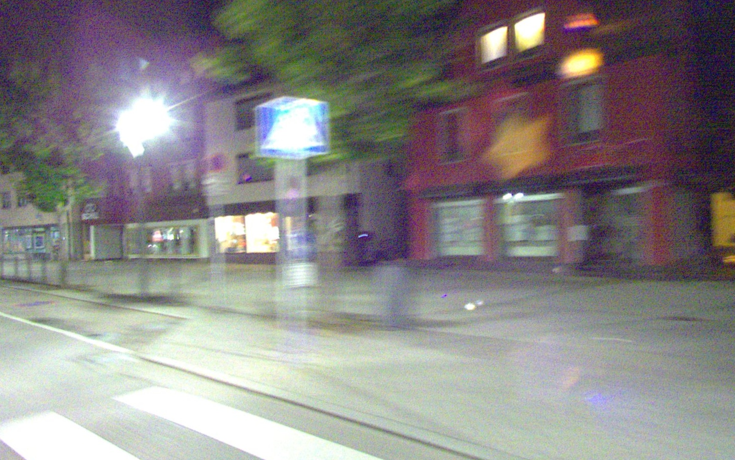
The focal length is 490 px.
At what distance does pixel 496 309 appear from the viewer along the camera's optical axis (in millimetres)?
10121

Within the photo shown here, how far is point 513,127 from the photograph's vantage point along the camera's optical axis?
17.3 m

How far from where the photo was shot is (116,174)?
30610mm

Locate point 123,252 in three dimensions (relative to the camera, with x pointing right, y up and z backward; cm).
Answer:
(-1562, -140, -3074)

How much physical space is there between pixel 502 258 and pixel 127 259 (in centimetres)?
2398

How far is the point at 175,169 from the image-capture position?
92.8 feet

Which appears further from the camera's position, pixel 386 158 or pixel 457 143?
pixel 457 143

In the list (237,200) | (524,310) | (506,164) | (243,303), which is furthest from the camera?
(237,200)

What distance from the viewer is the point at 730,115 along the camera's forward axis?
25109mm

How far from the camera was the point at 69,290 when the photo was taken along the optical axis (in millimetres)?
14441

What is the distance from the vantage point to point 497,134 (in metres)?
17.3

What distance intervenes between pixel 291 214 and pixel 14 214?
29.4m

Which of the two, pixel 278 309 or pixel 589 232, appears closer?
pixel 278 309

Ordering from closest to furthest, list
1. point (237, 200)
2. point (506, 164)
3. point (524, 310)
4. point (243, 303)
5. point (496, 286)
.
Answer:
point (524, 310) < point (243, 303) < point (496, 286) < point (506, 164) < point (237, 200)

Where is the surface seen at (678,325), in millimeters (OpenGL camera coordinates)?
(5099, -1516, -8349)

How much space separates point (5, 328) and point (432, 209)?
14307mm

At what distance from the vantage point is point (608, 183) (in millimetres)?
16154

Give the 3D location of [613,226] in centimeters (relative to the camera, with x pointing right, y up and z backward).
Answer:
(849, 12, -1747)

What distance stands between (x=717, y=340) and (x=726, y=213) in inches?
1251

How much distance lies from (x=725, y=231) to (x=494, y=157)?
24326mm

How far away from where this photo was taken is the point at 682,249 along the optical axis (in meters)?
16.0

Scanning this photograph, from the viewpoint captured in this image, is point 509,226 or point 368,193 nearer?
point 509,226

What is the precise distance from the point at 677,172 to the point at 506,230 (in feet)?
17.5
